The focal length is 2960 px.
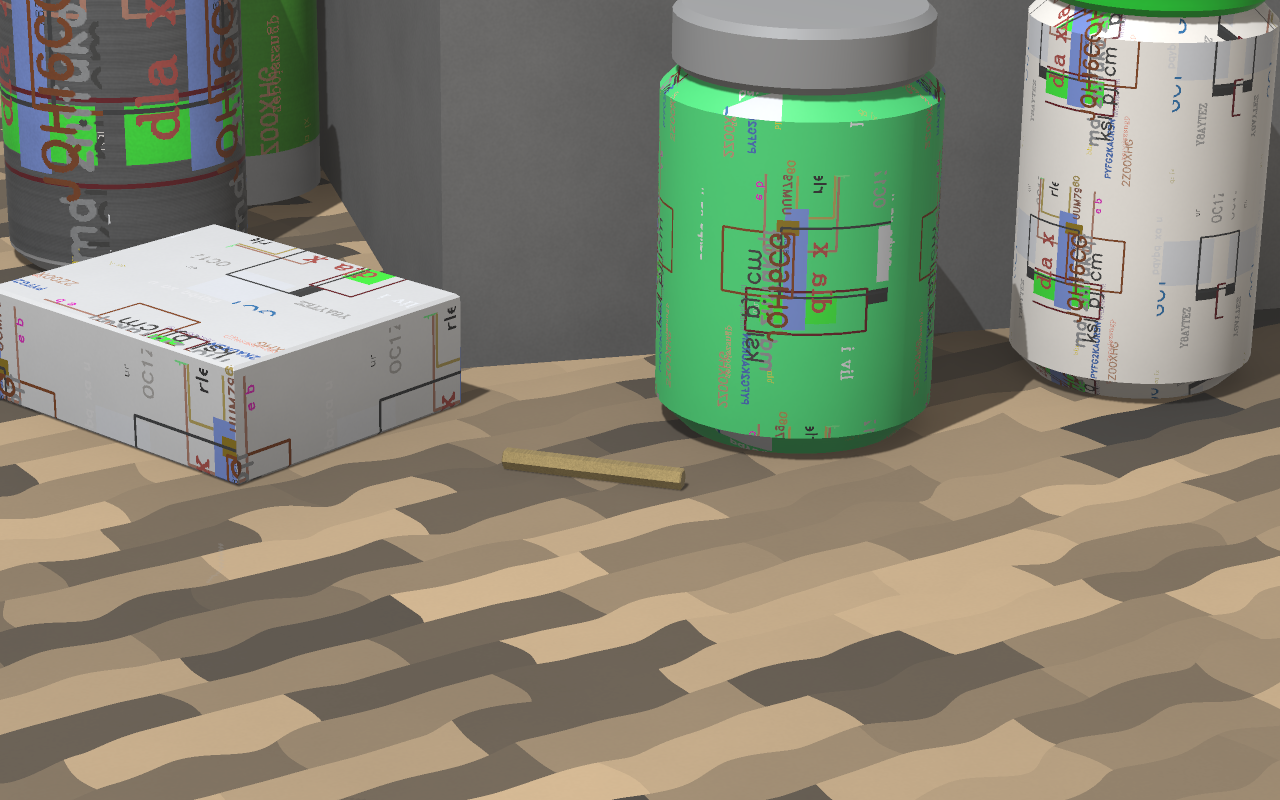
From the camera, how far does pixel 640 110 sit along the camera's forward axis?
73.1 centimetres

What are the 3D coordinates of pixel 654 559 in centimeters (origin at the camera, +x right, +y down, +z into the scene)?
(0.3, 3.4, 62.8)

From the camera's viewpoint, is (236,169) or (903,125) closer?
(903,125)

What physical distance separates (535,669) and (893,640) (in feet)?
0.238

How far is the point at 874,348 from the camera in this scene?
67.8 cm

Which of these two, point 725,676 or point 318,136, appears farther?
point 318,136

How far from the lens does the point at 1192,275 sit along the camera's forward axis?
0.711 metres

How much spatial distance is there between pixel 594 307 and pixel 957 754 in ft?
0.756

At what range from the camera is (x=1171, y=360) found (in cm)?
71.8

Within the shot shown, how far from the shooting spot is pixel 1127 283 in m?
0.711

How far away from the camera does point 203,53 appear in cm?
79.3

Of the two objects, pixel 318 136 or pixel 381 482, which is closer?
pixel 381 482

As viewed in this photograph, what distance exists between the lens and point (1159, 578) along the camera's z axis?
0.622 meters

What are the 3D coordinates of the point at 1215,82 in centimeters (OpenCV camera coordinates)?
(13.5, -7.5, 69.6)

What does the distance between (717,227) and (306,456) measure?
0.353 ft

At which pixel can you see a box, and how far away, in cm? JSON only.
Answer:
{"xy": [228, 350], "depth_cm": 66.5}

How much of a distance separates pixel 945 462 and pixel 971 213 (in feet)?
0.334

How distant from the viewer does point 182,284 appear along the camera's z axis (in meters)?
0.710
